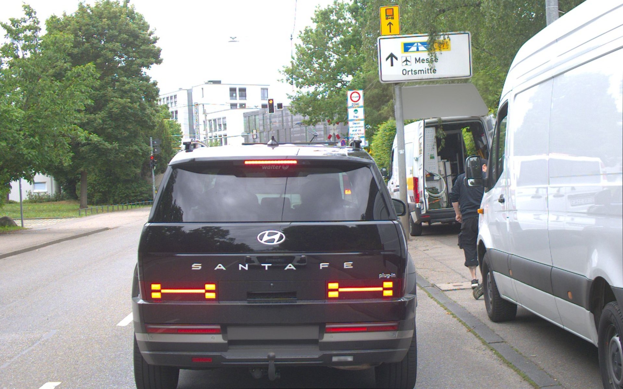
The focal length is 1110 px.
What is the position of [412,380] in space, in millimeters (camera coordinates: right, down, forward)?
(684, 1254, 7369)

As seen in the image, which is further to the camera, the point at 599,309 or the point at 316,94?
the point at 316,94

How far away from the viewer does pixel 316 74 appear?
63098mm

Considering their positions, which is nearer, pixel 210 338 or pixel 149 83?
pixel 210 338

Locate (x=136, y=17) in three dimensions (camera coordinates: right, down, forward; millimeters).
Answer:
(-9408, -9381, 60531)

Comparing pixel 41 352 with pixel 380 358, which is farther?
pixel 41 352

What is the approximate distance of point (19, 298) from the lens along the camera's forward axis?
48.3 ft

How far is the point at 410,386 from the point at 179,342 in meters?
1.74

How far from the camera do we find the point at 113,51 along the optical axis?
59.4m

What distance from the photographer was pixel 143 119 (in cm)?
6028

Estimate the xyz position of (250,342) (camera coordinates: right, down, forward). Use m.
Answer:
(-0.35, 0.91, 6.67)

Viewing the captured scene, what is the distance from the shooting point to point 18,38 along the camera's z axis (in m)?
36.1

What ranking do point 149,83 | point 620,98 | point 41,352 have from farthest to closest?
point 149,83
point 41,352
point 620,98

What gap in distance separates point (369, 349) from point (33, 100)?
106ft

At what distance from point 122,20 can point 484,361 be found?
53.7 metres

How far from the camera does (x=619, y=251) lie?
20.7 ft

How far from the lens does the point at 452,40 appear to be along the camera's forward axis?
78.4 feet

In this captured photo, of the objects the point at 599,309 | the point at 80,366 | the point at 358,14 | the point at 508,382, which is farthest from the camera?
the point at 358,14

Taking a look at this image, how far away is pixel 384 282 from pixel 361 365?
1.67 ft

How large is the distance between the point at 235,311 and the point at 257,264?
33 centimetres

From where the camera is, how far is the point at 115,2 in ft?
201

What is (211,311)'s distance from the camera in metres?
6.61

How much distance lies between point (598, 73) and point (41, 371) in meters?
4.75
